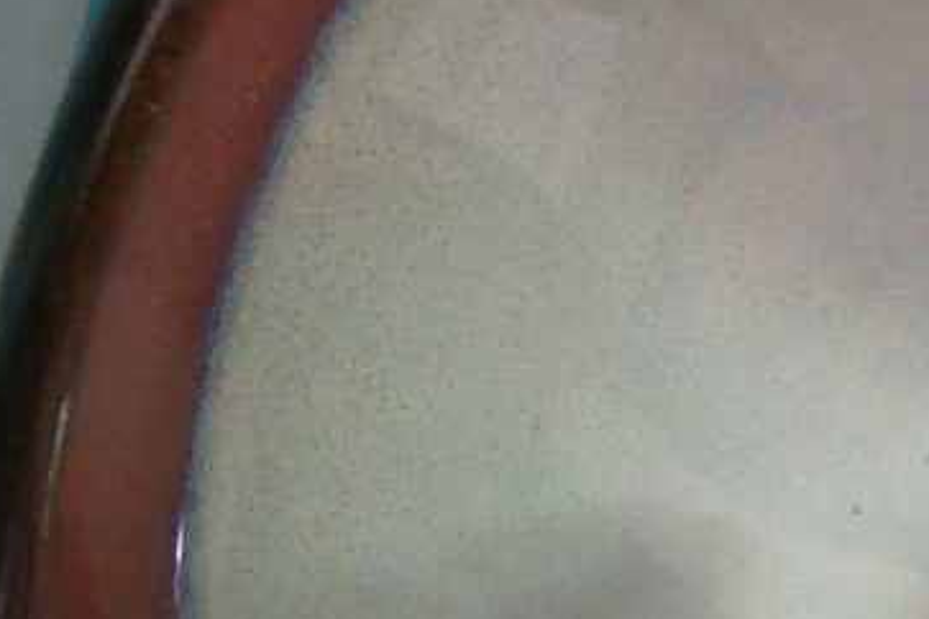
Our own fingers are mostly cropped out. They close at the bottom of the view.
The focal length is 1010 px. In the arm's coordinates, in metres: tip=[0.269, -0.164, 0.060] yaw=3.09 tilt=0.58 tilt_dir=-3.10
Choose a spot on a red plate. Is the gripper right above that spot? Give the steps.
Red plate: pixel (735, 203)
Spot straight below the gripper: (446, 429)
Offset right in the picture ~ 0.044 m
Offset up in the picture ~ 0.018 m
Picture right, in the arm's axes = (cos(yaw), sin(yaw)) = (cos(3.09), sin(3.09)) = (-0.999, 0.052)
Picture up, in the arm's axes = (-sin(yaw), cos(yaw)) = (-0.052, -0.999)
Move = offset right * picture right + offset up * picture up = 0.044 * (-0.999, 0.052) + 0.018 * (-0.052, -0.999) = (-0.045, -0.016) m
Target = tip + move = (0.269, -0.164) + (-0.045, -0.016) = (0.224, -0.180) m
Length of the move = sqrt((-0.045)**2 + (-0.016)**2) = 0.048 m
Lined up (within 0.02 m)? 0.048 >= 0.02, so no
